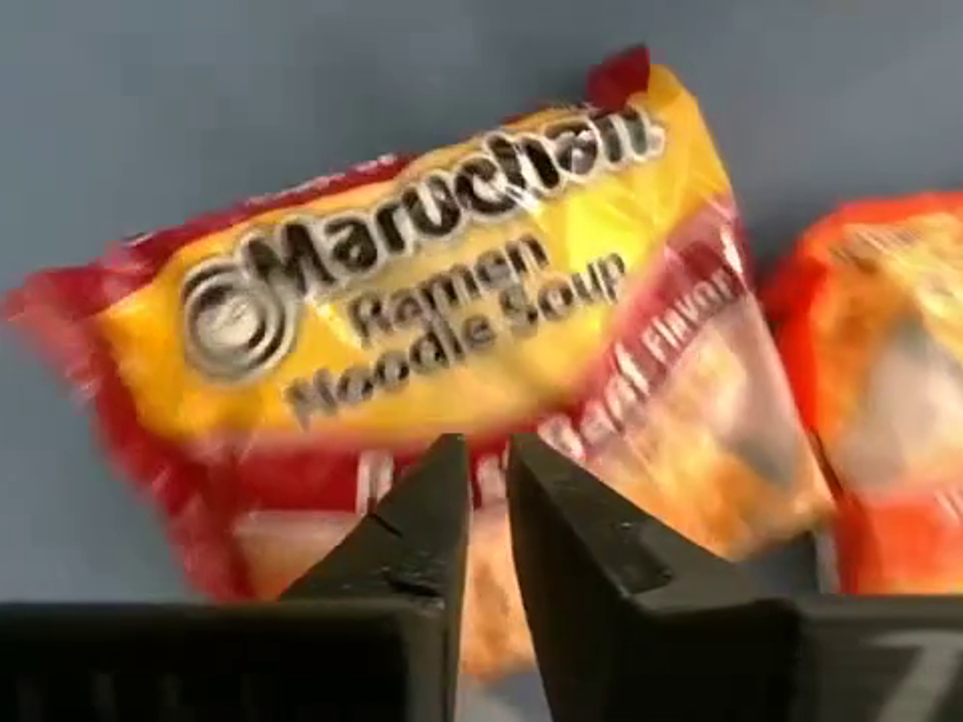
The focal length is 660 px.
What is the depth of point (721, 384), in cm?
12.2
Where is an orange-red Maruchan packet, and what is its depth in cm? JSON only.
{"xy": [484, 289], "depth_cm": 11.6}
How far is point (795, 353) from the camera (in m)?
0.13
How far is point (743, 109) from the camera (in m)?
0.15
